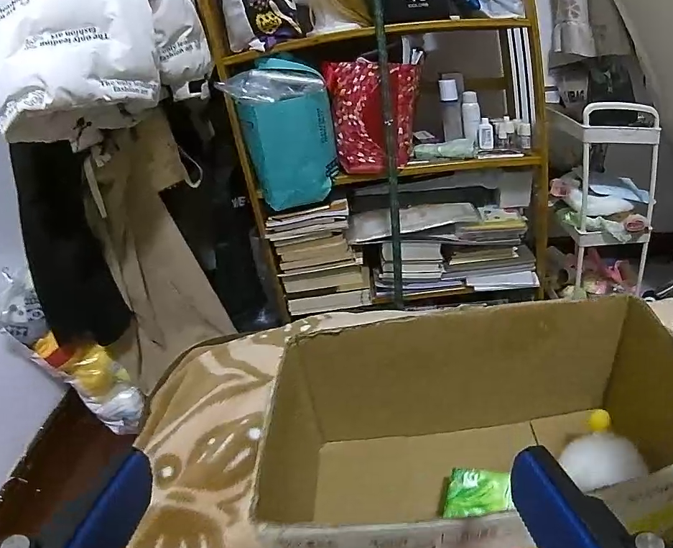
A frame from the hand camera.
**Question:** Depth reading at the surface at (90, 76)? In m, please. Reply in plain English.
**Answer:** The surface at (90, 76) lies at roughly 0.53 m from the camera.

**Question:** What's the additional depth of the surface at (652, 358) compared with the surface at (647, 524)? In m, please. Reply in plain English.
**Answer:** Relative to the surface at (647, 524), the surface at (652, 358) is further back by 0.07 m.

**Question:** Compare the surface at (74, 100) with the surface at (235, 201): which one is closer to the camera? Reply in plain English.
**Answer:** Between the surface at (235, 201) and the surface at (74, 100), the nearer to the camera turns out to be the surface at (74, 100).

